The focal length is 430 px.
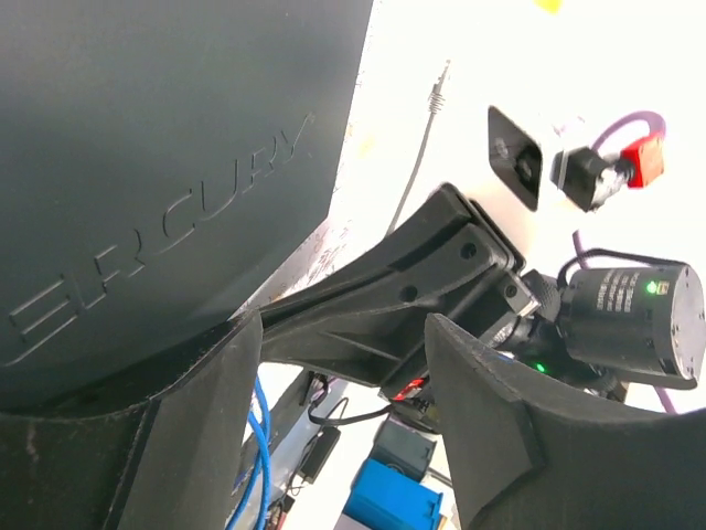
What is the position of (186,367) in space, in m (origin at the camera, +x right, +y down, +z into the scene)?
(-0.034, 0.021, 0.092)

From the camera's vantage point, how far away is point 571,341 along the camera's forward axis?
239 mm

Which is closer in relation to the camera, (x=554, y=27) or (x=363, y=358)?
(x=363, y=358)

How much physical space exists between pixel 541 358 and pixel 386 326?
0.125m

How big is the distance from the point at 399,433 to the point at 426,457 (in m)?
0.214

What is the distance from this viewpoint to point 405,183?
1.430 feet

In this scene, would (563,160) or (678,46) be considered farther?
(678,46)

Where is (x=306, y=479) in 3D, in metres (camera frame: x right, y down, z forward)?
(-0.073, 0.401, 0.821)

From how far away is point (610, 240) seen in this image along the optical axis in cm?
60.3

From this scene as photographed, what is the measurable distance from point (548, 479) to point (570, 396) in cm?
2.1

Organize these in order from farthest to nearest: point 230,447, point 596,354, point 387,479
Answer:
1. point 387,479
2. point 596,354
3. point 230,447

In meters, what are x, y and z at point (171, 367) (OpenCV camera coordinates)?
(-0.037, 0.021, 0.092)

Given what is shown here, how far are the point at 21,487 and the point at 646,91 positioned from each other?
657mm

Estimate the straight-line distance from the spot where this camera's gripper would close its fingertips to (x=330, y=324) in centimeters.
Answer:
5.8

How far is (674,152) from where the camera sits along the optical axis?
0.528 m

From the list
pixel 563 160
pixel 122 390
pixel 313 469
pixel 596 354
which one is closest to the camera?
pixel 122 390

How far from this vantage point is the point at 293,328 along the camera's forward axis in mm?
200

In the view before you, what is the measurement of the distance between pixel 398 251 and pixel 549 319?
0.108 m

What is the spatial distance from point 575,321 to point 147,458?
229 mm

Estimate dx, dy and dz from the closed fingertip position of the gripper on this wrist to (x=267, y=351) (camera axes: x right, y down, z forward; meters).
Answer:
(-0.035, 0.021, 0.055)

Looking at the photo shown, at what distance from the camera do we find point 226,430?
112mm

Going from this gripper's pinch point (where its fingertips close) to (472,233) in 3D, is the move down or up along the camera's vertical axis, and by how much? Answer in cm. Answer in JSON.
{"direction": "up", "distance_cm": 3.4}

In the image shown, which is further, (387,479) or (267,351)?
(387,479)

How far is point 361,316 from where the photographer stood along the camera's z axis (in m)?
0.211

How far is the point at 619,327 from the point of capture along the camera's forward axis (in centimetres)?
21.8

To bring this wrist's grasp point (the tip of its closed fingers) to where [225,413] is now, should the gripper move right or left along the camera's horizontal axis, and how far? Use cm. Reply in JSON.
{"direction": "left", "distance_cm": 2.9}

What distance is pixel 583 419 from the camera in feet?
0.188
